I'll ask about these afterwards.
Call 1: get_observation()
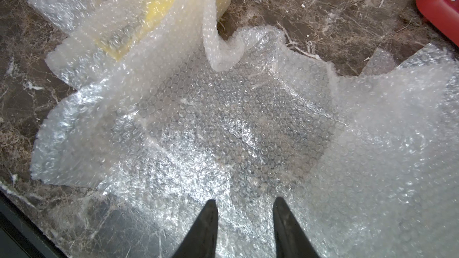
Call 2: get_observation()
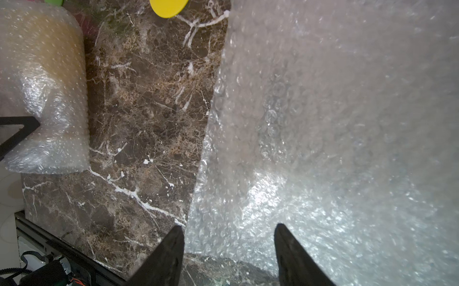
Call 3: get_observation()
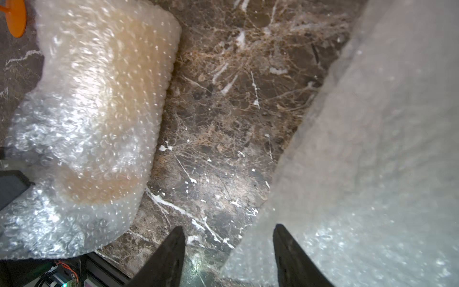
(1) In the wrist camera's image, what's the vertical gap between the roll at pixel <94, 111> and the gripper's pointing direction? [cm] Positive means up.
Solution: 4.9
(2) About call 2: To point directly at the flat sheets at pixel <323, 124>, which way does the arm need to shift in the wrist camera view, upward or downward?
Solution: up
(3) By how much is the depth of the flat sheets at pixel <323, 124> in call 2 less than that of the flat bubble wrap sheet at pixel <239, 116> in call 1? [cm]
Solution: 10.0
